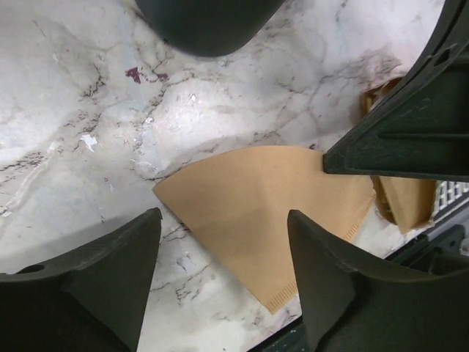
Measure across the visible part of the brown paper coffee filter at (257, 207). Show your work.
Physical span ~ 9.3 cm
Endpoints: (213, 252), (316, 151)
Span in pixels = sqrt((316 - 213)**2 + (252 - 151)**2) = 144 px
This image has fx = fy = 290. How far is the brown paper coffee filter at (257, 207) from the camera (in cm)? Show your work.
Distance = focal length * physical span / span in pixels = 290 * 9.3 / 144 = 18.7 cm
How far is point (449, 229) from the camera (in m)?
0.403
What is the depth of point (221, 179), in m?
0.182
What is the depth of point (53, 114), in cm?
14.6
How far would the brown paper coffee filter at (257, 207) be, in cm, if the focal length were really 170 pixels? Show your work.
Distance = focal length * physical span / span in pixels = 170 * 9.3 / 144 = 11.0 cm
